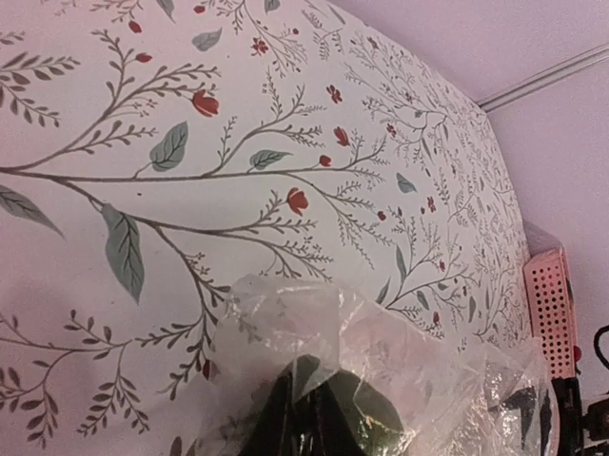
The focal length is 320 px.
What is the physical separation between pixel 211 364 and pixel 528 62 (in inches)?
29.66

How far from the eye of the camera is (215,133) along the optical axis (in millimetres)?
158

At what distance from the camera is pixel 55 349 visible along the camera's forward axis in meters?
0.087

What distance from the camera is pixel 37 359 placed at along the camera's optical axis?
0.082 m

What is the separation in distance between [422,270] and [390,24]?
1.061 ft

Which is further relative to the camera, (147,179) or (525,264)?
(525,264)

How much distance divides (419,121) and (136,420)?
36.5cm

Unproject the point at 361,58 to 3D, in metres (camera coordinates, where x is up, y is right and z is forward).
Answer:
(0.164, 0.059, 0.290)

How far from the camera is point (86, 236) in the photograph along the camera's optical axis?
0.106 meters

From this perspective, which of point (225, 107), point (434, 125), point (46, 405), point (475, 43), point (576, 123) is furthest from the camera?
point (576, 123)

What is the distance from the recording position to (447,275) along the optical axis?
285mm

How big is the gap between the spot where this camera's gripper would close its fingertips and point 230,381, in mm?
49

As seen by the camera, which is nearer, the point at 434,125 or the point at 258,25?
the point at 258,25

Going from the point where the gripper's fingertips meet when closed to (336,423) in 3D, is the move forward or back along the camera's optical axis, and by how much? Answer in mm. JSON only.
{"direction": "back", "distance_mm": 28}

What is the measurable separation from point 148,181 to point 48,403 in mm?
100

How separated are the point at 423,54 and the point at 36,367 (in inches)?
22.07

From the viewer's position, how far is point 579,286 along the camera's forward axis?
1.853 ft

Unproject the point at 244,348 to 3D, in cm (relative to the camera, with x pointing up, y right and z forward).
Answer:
(-5.4, -2.5, 13.3)

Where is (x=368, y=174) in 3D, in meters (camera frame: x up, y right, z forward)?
(0.037, 0.050, 0.238)

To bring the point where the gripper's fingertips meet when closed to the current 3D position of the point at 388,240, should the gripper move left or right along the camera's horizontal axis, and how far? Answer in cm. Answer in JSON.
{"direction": "right", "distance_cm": 6.4}

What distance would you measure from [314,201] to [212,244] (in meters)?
0.072

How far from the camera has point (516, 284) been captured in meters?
0.467

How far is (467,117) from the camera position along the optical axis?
50.9 cm

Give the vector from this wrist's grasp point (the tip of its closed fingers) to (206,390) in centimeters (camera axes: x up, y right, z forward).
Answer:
(-1.9, -4.1, 2.7)

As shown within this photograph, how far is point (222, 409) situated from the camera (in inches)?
4.80

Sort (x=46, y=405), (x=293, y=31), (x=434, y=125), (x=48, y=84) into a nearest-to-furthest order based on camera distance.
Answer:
1. (x=46, y=405)
2. (x=48, y=84)
3. (x=293, y=31)
4. (x=434, y=125)

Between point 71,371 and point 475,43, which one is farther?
point 475,43
